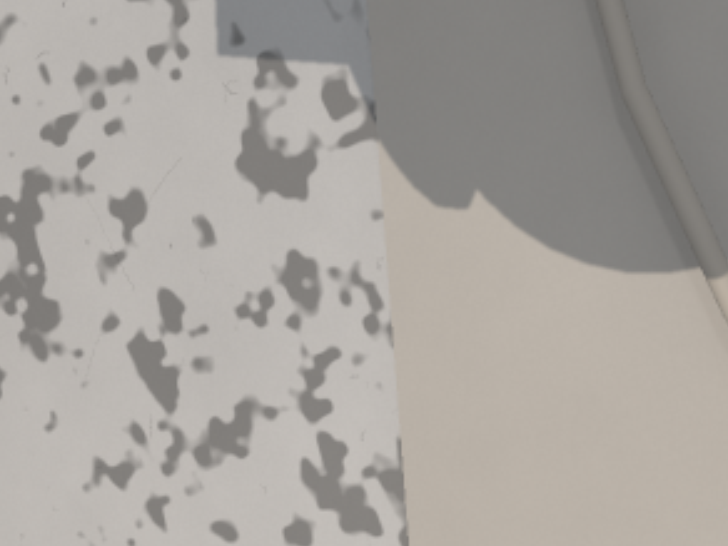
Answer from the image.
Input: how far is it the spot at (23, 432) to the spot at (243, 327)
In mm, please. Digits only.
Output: 60
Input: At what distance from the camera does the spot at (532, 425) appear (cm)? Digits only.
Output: 15.1
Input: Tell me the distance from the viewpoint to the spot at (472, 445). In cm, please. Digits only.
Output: 15.5
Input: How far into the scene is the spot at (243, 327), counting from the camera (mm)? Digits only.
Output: 176
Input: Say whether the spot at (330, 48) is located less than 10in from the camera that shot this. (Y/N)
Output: Y
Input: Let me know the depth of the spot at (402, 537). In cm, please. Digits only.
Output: 16.4
